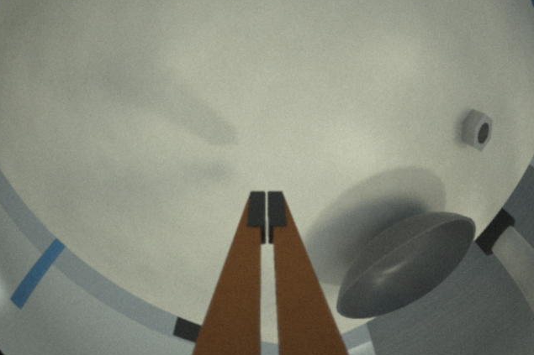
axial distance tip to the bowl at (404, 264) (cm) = 3.3
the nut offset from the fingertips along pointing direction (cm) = 2.7
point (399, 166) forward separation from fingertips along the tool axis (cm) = 4.2
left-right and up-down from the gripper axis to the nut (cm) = 17.4 right, then 3.3 up
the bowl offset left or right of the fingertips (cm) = 16.4 right
